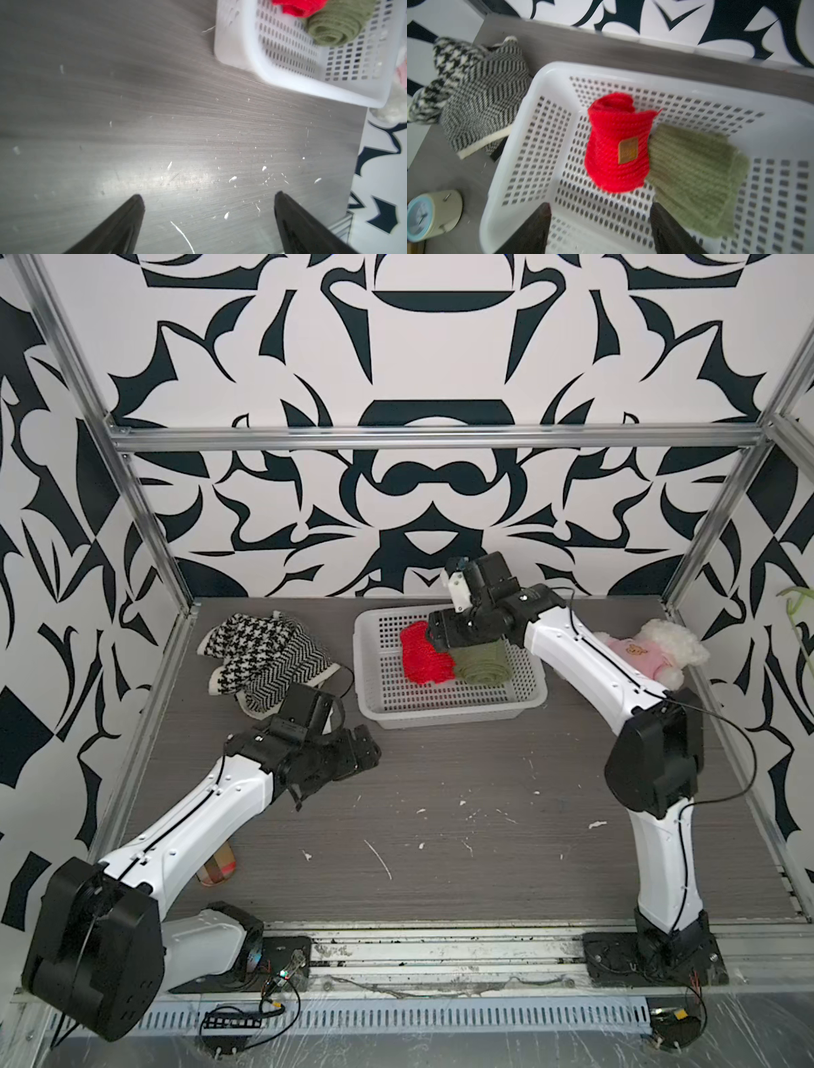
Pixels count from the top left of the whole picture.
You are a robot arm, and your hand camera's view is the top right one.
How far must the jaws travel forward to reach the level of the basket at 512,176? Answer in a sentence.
Depth-wise, along the approach, the basket at 512,176 lies in front of the fingers by 9.1 cm.
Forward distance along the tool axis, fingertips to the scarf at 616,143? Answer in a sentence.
For the fingertips to be even with the scarf at 616,143, the arm must advance 9.6 cm.
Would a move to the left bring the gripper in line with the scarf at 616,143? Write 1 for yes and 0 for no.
0
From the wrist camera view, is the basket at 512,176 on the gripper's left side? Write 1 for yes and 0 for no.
1
